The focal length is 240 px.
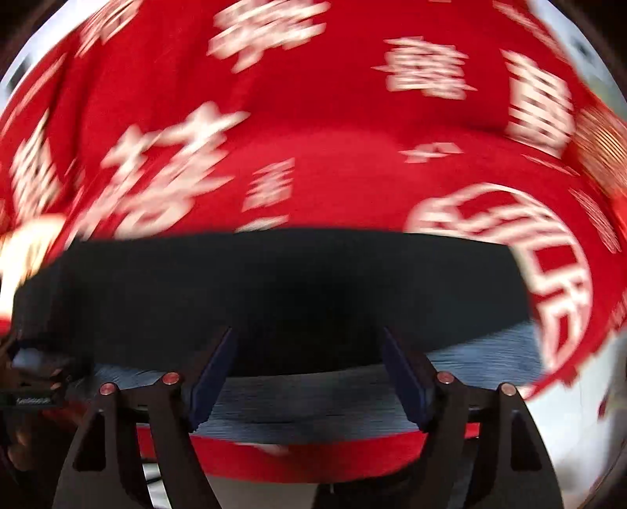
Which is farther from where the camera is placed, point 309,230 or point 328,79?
point 328,79

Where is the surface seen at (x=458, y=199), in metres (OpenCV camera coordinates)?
(0.204, -0.093, 0.273)

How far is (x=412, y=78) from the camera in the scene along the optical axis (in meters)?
0.35

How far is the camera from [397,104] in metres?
0.38

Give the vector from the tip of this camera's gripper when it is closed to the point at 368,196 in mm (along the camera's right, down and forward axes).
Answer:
(64, -114, 121)

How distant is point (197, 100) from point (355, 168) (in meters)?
0.34

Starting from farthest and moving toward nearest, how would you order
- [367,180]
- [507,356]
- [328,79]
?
[328,79] → [367,180] → [507,356]

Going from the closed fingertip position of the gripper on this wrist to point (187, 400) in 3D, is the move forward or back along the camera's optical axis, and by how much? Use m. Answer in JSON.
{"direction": "back", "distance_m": 0.064}

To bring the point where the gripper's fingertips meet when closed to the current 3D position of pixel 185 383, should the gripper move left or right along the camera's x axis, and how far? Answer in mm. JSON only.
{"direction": "left", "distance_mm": 44}

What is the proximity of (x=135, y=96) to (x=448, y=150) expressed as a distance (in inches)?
25.34

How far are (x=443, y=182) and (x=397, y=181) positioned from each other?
0.10 meters

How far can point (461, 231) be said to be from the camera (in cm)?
22.6

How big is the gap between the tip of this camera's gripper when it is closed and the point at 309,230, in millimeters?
111

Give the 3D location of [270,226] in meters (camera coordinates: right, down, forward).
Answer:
(-0.036, -0.039, 0.227)

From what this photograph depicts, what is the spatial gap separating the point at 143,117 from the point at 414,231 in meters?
0.54

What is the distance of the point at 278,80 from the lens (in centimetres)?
34.0

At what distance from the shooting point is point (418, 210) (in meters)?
0.24

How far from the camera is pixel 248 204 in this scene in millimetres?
254

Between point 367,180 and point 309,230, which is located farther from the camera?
point 367,180

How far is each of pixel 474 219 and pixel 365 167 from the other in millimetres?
158

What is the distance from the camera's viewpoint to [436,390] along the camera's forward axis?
6.8 centimetres

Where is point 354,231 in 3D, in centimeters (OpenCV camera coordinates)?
(4.2, -3.3, 21.6)

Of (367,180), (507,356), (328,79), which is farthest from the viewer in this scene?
(328,79)

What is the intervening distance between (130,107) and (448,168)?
0.64 meters

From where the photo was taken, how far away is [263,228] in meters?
0.22

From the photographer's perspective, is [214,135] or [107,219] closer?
[107,219]

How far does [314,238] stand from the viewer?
0.21m
